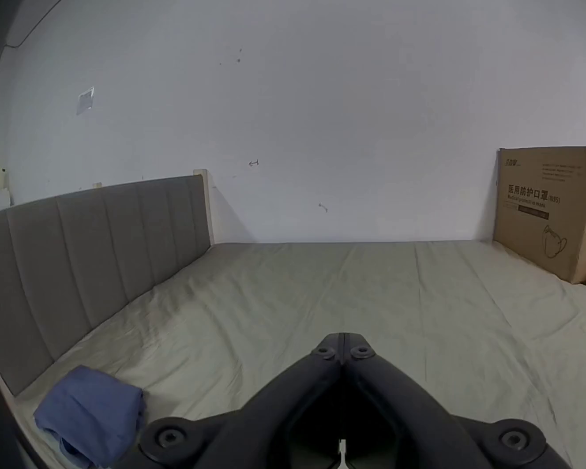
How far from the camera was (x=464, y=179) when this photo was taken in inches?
40.03

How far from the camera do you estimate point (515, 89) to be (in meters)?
0.799

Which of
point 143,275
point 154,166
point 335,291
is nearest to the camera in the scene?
point 335,291

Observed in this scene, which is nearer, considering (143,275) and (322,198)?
(143,275)

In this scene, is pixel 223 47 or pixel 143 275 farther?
pixel 223 47

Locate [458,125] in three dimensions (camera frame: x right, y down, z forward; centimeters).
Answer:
(78.3, -53.7, 95.3)

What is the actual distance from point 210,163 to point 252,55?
595mm

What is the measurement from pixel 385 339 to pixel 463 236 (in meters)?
0.942

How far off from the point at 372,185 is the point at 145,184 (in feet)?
3.157

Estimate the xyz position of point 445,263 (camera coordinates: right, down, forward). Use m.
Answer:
(0.572, 0.116, 0.819)

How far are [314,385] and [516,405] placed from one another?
16.97 inches

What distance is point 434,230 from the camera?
1111 mm

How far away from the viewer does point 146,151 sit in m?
1.300

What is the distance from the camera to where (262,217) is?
1260 mm

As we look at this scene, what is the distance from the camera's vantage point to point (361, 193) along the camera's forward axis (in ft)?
3.738

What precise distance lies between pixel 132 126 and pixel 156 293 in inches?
44.86

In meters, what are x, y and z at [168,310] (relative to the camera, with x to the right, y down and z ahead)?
(-0.357, 0.212, 0.643)

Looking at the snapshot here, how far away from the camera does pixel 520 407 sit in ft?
0.700

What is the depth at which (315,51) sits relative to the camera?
3.272 ft

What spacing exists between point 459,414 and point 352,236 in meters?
0.984

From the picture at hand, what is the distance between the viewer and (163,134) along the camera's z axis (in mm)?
1254

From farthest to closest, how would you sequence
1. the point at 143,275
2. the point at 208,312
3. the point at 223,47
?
the point at 223,47 → the point at 143,275 → the point at 208,312

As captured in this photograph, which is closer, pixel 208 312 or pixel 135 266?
pixel 208 312
